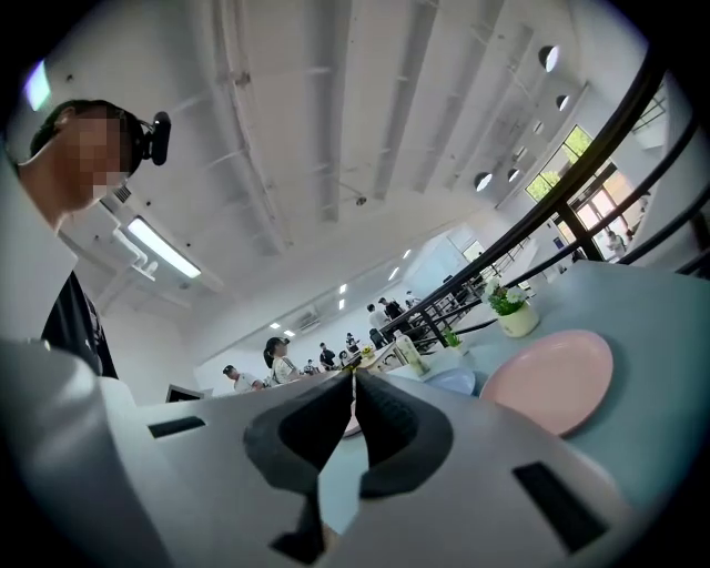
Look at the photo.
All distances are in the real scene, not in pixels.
The segment joining the spot at pixel (371, 265) and the spot at pixel (418, 178) has a length of 9.4 feet.
The estimated depth of the spot at pixel (353, 144) from the camera is 7.6 feet.
The real-world distance between the spot at pixel (282, 226) and the spot at pixel (412, 135) is approximately 10.3 feet.
The range from the camera to the spot at pixel (282, 226) is 8.8 feet.
The z-distance from the camera to the spot at pixel (371, 265) is 10.8 feet.
Measured from the camera, the farther of the spot at pixel (412, 135) and the spot at pixel (398, 202) is the spot at pixel (398, 202).
The range from the camera to the spot at pixel (418, 178) is 12.4 feet.
